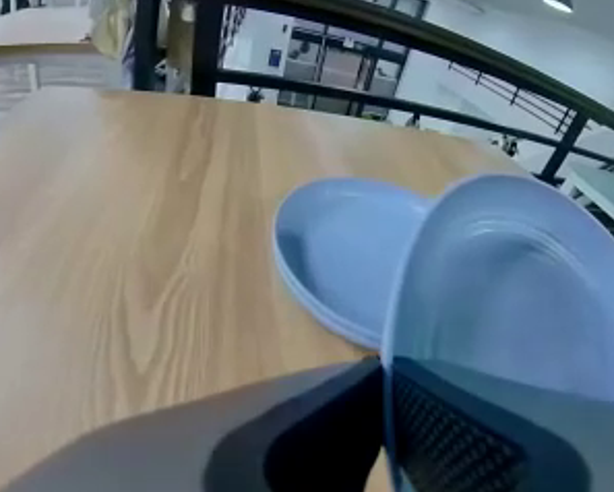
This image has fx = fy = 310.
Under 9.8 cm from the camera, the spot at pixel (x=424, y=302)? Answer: No
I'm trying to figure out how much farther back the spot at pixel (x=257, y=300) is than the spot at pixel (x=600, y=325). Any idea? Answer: 13.7 cm
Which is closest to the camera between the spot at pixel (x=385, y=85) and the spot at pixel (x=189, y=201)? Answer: The spot at pixel (x=189, y=201)
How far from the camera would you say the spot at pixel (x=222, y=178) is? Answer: 41.1 cm
